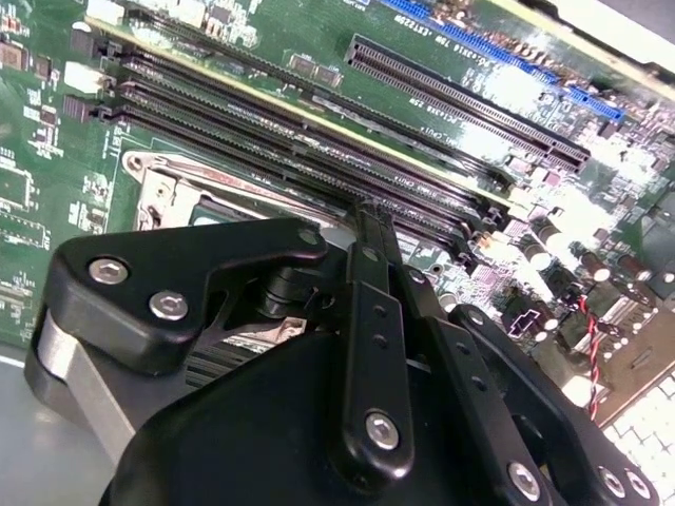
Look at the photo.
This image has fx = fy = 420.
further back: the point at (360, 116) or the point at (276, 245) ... The point at (360, 116)
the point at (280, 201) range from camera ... 160 millimetres
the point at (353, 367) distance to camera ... 74 millimetres
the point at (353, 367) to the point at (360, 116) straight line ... 95 millimetres
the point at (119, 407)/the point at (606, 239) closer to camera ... The point at (119, 407)
